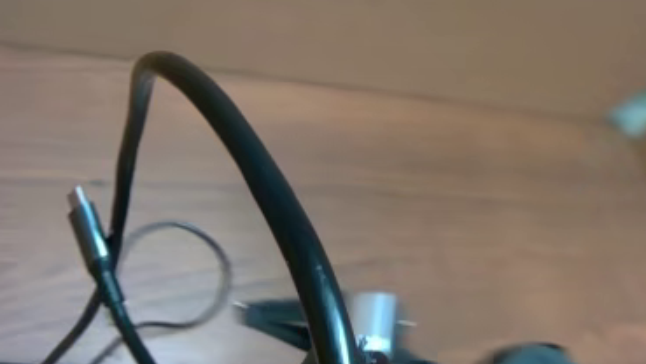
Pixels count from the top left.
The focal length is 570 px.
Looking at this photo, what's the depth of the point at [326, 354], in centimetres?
7.7
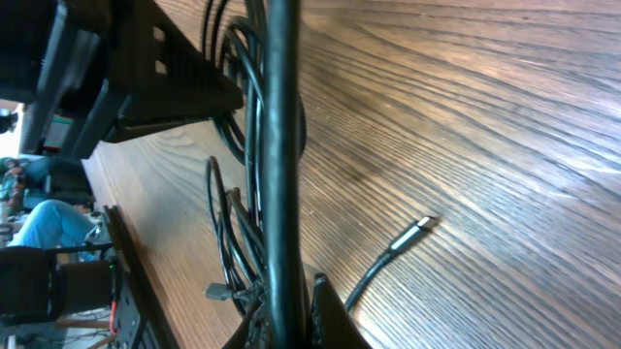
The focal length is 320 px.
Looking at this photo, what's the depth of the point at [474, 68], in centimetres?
16.4
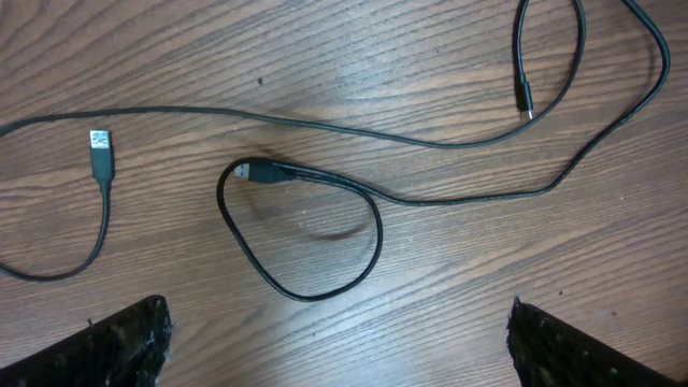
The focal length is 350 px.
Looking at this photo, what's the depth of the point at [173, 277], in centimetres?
30.6
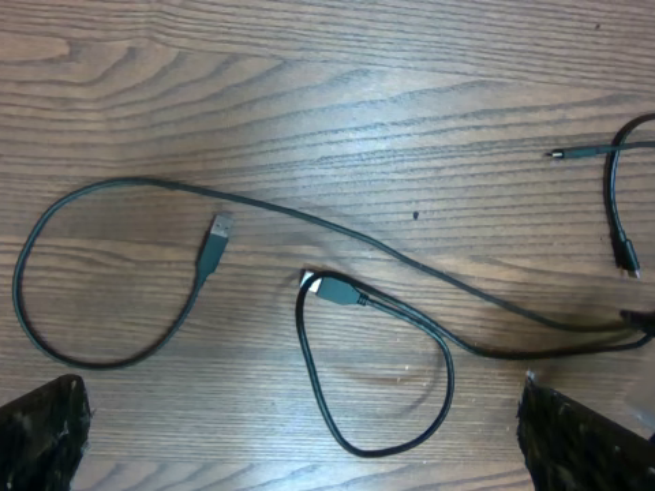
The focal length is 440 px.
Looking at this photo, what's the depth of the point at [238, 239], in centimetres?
29.5
